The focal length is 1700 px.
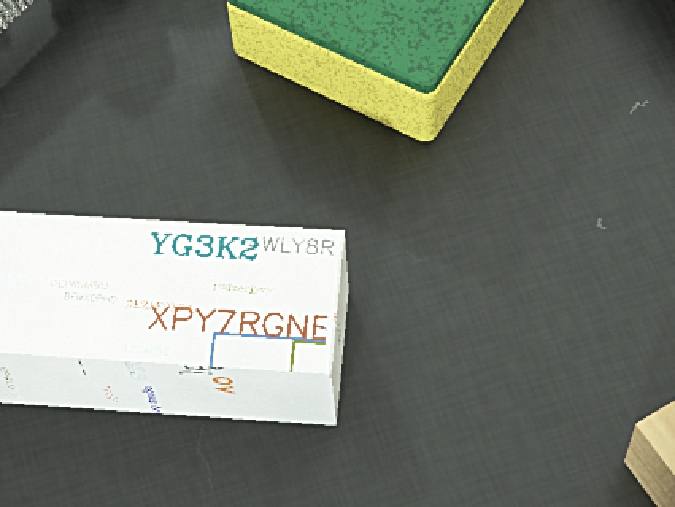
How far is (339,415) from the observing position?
0.488 metres

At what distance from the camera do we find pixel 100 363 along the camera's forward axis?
18.15 inches

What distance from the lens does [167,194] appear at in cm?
52.5

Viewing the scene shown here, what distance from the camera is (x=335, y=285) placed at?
1.527ft

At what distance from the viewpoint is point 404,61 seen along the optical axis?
1.651ft
